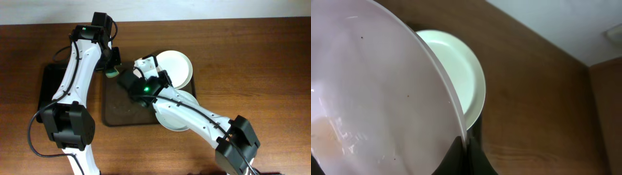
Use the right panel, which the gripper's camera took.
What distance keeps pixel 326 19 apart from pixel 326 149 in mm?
113

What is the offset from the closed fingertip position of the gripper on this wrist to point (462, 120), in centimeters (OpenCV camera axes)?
(-0.1, -1.5, 0.0)

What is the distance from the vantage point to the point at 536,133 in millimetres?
416

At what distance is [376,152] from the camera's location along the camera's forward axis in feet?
0.433

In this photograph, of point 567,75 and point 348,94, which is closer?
point 348,94

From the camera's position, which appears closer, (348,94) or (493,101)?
(348,94)

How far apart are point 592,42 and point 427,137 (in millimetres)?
734

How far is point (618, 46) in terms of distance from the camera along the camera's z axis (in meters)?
0.605

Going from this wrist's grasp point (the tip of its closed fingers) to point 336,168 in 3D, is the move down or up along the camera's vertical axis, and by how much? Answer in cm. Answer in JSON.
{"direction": "down", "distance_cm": 3.8}

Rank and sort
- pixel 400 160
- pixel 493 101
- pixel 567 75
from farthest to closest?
pixel 567 75
pixel 493 101
pixel 400 160

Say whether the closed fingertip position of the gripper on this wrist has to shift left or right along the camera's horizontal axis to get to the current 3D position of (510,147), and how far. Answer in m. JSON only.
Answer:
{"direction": "right", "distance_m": 0.103}

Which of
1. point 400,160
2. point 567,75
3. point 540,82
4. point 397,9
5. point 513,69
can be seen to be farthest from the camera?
point 567,75

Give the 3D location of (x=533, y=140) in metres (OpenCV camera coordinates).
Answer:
(0.175, 0.137, 0.402)

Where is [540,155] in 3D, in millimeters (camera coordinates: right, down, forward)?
(193, 176, 402)

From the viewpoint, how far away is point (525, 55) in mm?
487

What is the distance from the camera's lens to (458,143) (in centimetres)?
8.2

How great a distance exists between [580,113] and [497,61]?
429 millimetres

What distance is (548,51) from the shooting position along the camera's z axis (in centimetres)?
57.8

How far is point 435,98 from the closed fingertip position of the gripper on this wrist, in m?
0.035

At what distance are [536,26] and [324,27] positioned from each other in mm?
573

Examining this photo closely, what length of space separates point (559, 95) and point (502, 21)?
1.040 ft

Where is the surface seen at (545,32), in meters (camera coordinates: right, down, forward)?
(0.289, -0.194, 0.562)

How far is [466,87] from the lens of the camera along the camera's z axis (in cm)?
32.4

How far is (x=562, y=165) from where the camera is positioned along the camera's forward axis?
0.442 m

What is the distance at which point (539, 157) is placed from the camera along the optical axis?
15.70 inches

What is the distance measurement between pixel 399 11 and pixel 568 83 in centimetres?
61.2

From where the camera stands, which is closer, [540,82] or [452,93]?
[452,93]
